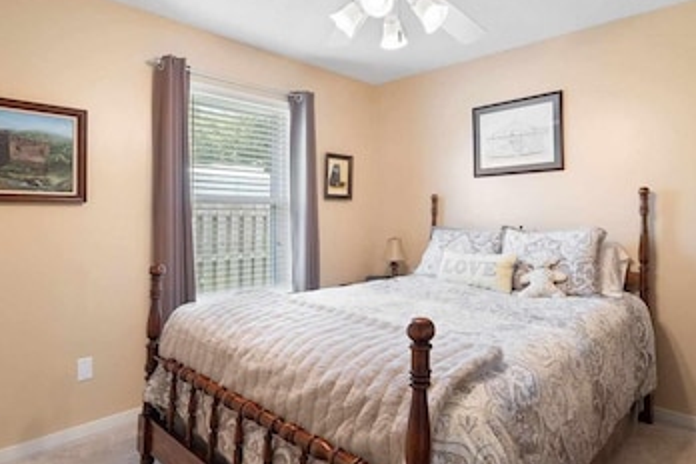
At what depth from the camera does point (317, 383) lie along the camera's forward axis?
1.45m

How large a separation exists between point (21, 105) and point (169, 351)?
4.90 feet

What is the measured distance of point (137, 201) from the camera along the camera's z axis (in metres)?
2.97

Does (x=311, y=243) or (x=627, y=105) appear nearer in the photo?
(x=627, y=105)

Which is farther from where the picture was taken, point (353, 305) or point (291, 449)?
point (353, 305)

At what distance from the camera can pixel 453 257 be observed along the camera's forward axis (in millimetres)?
3053

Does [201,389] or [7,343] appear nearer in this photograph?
[201,389]

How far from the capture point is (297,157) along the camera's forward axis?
368 cm

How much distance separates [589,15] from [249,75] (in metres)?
2.35

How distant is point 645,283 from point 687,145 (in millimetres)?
857

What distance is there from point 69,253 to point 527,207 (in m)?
2.94

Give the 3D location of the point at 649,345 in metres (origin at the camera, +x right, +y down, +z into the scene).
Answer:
(1.71, 0.63, 2.46)

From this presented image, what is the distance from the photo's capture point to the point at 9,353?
8.34 feet

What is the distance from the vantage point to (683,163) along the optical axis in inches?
101

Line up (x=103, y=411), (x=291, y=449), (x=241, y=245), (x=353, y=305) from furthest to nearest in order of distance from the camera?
(x=241, y=245), (x=103, y=411), (x=353, y=305), (x=291, y=449)

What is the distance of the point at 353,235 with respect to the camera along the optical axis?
4.19 m

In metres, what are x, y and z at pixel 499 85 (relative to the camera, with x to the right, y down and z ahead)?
(1.19, -1.13, 3.42)

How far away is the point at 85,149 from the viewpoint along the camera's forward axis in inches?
107

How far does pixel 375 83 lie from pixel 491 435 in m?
3.69

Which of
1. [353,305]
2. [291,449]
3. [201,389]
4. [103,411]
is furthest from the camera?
[103,411]

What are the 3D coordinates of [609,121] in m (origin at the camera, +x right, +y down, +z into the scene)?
(1.72, -0.73, 2.85)

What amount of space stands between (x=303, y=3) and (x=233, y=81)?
2.93ft

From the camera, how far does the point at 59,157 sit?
264 cm
